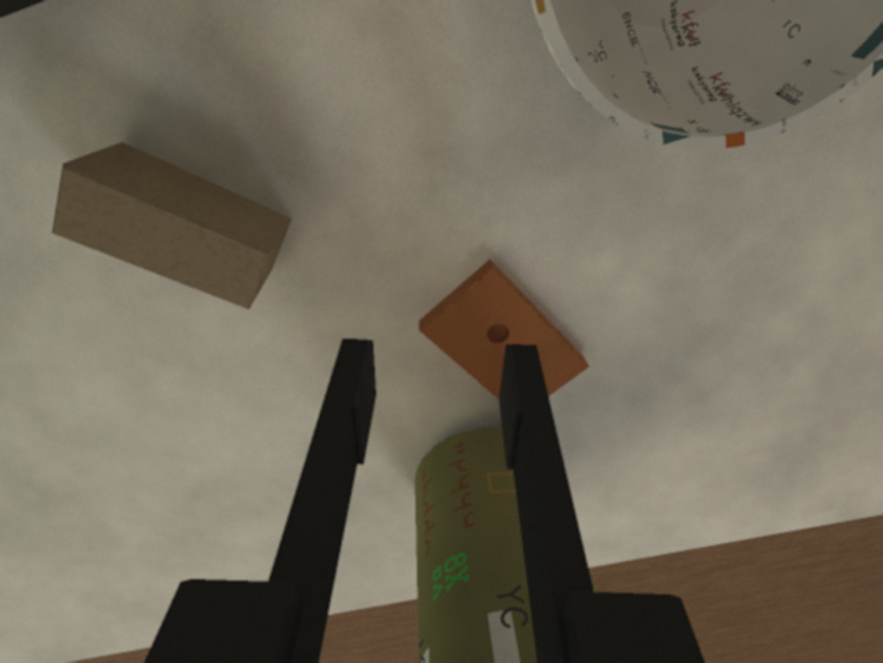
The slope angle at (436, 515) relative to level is 90 degrees.
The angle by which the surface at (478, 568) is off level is 90 degrees.
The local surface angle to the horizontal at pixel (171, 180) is 90 degrees.
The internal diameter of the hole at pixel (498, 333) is 0.4 in.
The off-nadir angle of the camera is 30 degrees.
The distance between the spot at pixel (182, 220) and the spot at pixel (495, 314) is 4.3 in.
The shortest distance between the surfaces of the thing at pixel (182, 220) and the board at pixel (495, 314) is 2.3 in.
